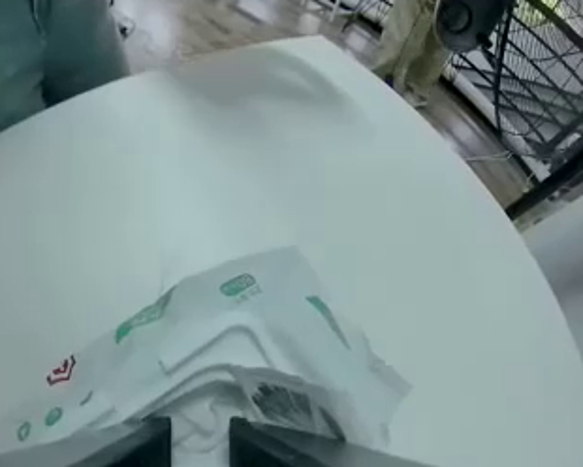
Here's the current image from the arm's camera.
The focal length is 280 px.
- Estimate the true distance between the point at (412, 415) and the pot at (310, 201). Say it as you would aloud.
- not in frame
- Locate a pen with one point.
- pen not visible
